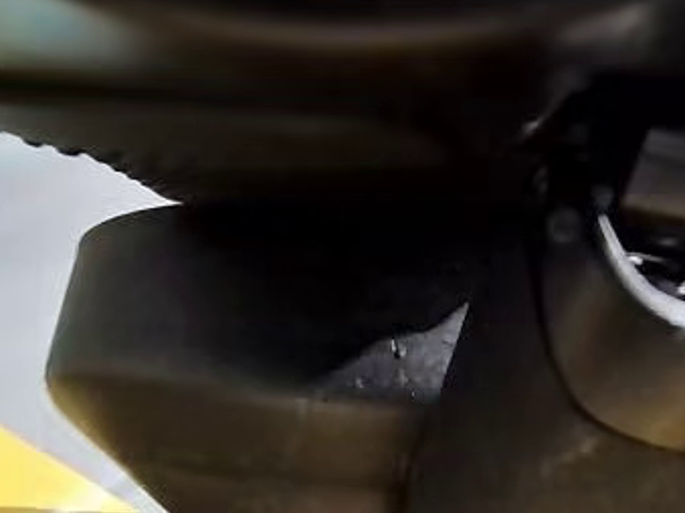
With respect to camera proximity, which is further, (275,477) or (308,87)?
(275,477)

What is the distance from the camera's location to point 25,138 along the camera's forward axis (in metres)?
0.066

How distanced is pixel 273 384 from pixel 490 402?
0.083 ft

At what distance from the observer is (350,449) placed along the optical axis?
2.85 inches

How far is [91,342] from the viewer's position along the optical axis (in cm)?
7.6

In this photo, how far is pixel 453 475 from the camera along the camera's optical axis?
0.064m

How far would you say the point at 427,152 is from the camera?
2.22 inches

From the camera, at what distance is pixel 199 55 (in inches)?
2.03

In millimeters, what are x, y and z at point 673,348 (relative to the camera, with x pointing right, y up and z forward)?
(27, -8, 48)

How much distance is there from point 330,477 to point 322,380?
0.58 inches

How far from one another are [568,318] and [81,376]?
5.7cm

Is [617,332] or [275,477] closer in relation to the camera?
[617,332]

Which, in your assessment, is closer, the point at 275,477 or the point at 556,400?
the point at 556,400

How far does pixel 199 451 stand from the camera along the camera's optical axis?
0.252 feet

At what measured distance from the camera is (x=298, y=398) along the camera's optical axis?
0.230 feet

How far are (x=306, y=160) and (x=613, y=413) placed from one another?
0.036 m

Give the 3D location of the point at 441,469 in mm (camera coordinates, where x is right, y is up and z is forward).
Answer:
(11, -24, 66)

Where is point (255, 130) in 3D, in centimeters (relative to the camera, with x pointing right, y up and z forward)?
(-0.8, 1.1, 5.7)

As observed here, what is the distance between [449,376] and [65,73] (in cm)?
4.7

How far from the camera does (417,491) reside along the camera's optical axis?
71mm

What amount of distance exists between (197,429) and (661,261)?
0.182 ft
